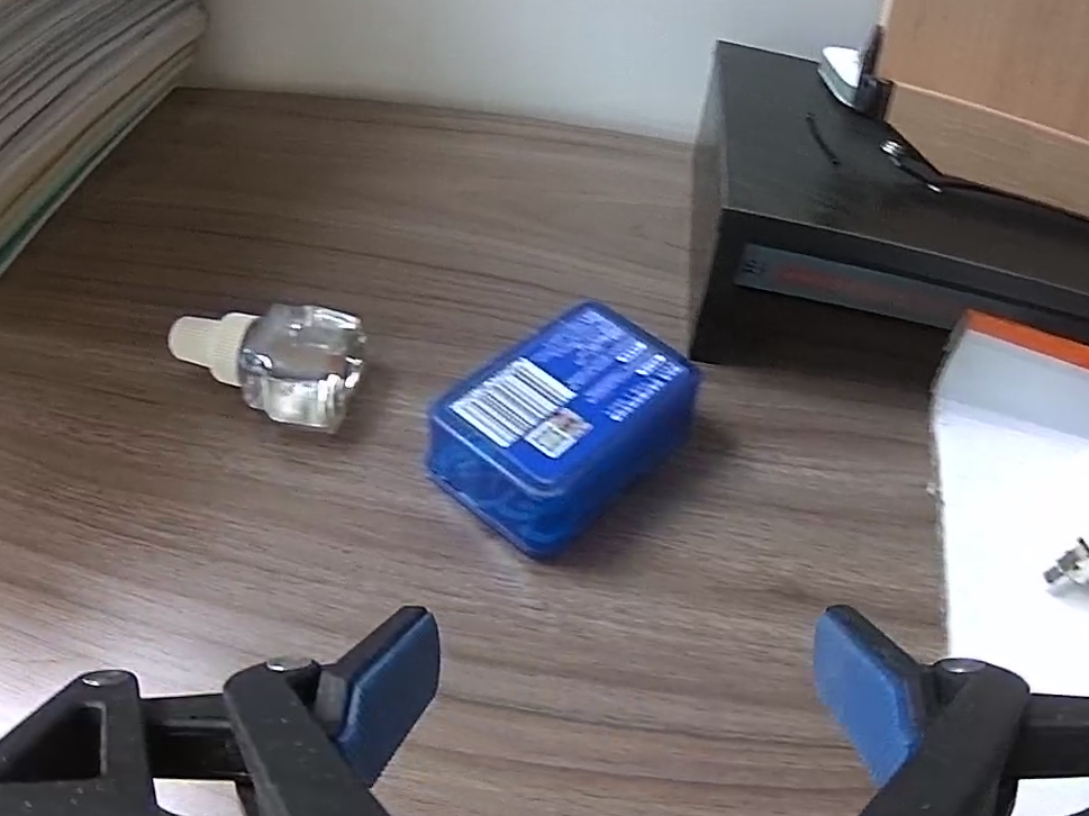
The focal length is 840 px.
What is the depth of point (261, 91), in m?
0.484
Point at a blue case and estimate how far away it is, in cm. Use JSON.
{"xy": [586, 406], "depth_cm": 28.2}
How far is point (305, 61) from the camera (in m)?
0.482
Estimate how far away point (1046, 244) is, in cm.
33.4
